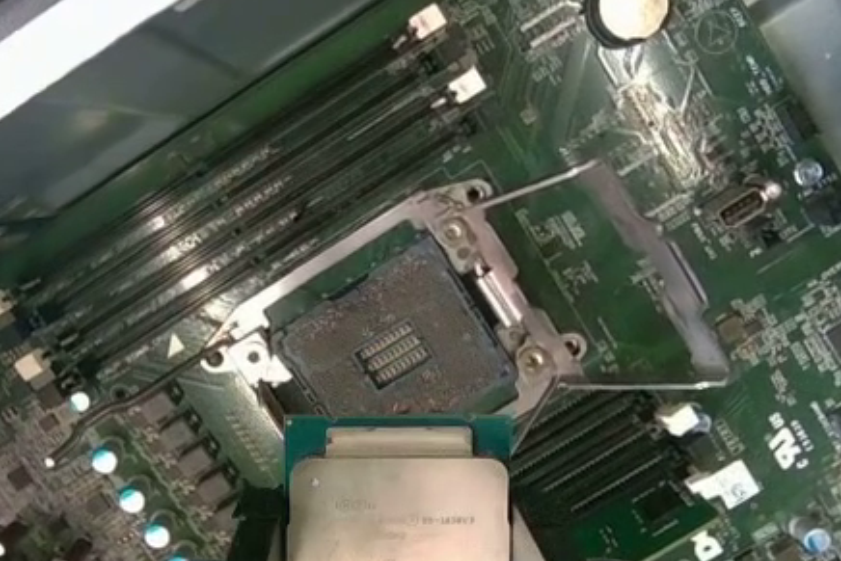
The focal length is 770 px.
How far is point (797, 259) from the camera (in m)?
0.232
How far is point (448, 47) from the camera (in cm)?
20.7
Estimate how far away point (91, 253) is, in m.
0.233
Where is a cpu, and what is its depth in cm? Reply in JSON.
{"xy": [398, 534], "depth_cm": 14.8}
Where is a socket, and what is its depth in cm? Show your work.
Position in the image: (394, 342)
Edge pixels: (323, 404), (475, 305)
Span in the image = sqrt((475 - 323)**2 + (404 - 305)**2) = 181 px
Real span ~ 5.6 cm
Distance = focal length * real span / span in the image = 770 * 5.6 / 181 = 23.8 cm
